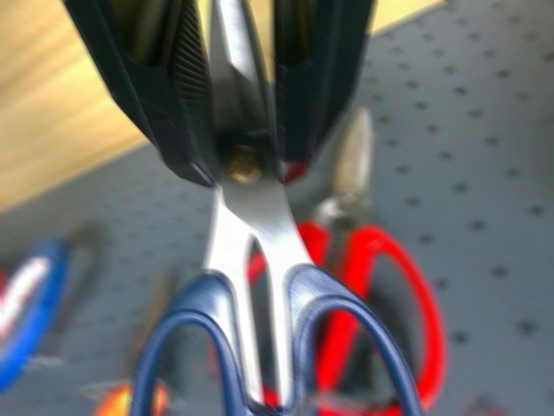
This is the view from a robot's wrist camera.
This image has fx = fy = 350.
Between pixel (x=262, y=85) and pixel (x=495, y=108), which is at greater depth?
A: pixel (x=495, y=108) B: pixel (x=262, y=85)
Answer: A
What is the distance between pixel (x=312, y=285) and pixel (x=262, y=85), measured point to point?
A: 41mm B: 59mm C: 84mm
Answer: B
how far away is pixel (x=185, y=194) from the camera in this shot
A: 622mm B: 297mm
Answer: B
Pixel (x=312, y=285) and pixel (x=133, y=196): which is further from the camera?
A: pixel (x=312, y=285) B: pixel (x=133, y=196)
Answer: B
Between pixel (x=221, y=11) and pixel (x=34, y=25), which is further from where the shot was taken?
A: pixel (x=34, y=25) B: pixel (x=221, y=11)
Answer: A
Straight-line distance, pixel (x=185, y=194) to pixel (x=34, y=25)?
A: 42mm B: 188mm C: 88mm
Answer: B
